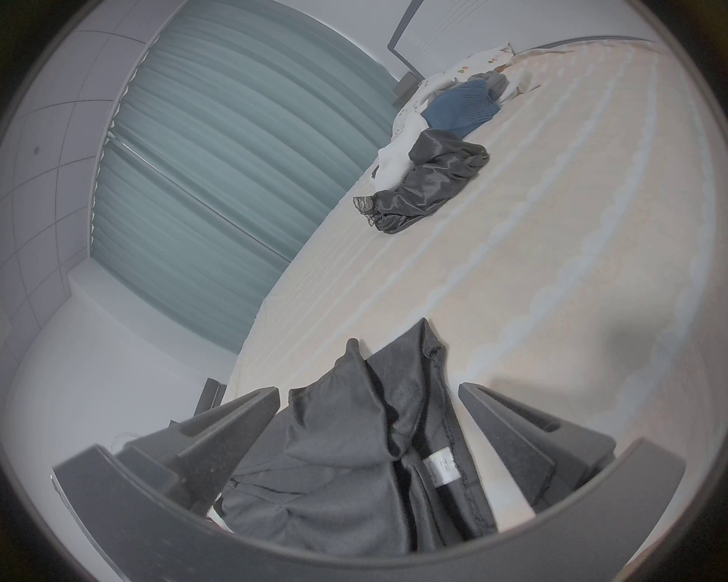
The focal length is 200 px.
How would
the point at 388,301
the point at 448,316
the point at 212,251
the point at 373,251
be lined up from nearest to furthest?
1. the point at 448,316
2. the point at 388,301
3. the point at 373,251
4. the point at 212,251

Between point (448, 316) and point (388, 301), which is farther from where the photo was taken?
point (388, 301)

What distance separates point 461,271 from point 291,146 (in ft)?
5.476

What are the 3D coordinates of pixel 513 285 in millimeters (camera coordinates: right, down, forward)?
(111, -4, 124)

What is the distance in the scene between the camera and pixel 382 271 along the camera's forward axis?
0.934 feet

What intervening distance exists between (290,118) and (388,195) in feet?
5.061

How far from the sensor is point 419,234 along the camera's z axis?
260mm

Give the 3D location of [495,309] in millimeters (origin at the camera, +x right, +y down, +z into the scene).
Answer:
(97, 14, 127)

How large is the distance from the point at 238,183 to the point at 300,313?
1524 mm

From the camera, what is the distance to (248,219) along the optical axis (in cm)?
149.3

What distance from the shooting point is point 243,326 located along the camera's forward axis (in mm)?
2085

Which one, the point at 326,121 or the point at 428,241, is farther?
the point at 326,121

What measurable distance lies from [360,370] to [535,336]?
0.151 metres

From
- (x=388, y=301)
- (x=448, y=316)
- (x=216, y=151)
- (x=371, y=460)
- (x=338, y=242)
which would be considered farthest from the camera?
(x=216, y=151)

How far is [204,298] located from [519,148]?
2.531 meters

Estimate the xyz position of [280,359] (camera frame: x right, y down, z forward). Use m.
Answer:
(-0.199, 0.161, 0.432)

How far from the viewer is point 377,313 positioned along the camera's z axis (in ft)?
0.781

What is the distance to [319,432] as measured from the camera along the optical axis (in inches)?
7.24

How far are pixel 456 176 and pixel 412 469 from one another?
30.9cm

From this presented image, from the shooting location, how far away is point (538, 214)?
12.8 centimetres

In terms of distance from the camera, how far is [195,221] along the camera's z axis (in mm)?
1376

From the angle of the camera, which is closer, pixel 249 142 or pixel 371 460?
pixel 371 460

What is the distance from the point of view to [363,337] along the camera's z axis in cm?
23.5
